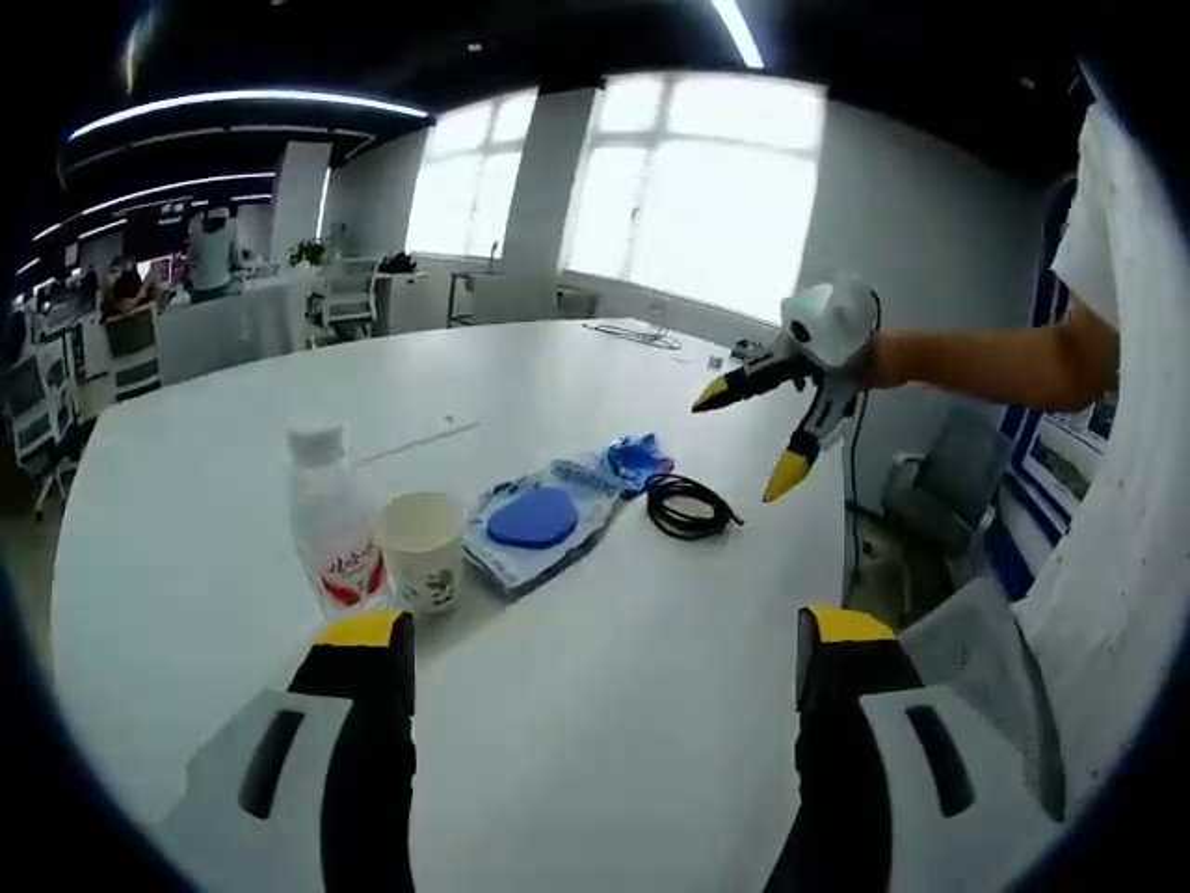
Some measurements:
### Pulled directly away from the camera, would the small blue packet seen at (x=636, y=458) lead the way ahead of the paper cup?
yes

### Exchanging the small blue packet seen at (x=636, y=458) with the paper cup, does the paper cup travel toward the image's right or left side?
right

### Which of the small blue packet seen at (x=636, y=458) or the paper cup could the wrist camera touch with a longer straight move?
the small blue packet

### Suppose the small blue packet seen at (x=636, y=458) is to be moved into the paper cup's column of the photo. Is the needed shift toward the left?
yes

